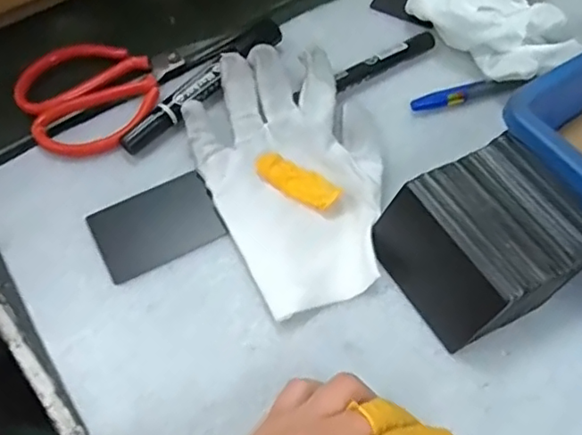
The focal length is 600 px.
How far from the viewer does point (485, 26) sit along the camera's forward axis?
0.411 m

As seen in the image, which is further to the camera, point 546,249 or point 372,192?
point 372,192

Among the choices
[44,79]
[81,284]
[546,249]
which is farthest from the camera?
[44,79]

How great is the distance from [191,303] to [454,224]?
0.155 m

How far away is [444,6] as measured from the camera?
1.386 feet

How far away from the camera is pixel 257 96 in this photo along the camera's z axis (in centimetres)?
40.1

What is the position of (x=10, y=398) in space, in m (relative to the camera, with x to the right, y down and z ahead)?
(-0.243, 0.157, 0.518)

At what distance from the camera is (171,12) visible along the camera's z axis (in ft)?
1.938

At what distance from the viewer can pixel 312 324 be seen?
0.340 m

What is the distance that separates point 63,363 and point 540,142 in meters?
0.289

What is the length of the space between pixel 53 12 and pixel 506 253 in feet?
1.238

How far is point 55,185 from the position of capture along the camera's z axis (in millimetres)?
385

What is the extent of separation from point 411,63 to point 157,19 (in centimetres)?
27.0

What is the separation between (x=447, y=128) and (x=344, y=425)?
226 millimetres

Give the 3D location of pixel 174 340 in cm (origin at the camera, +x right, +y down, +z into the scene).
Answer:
(-6.5, 6.9, 33.6)

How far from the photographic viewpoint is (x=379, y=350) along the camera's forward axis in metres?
0.335

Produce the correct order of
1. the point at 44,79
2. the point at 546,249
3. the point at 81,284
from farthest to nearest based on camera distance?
the point at 44,79
the point at 81,284
the point at 546,249

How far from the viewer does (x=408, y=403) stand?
32.1 cm

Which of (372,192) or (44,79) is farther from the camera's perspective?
(44,79)

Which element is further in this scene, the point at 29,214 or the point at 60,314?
the point at 29,214

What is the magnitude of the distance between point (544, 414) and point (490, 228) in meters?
0.102

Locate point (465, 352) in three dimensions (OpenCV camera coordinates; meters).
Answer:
(0.097, 0.075, 0.334)

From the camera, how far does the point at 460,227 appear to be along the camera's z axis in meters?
0.319
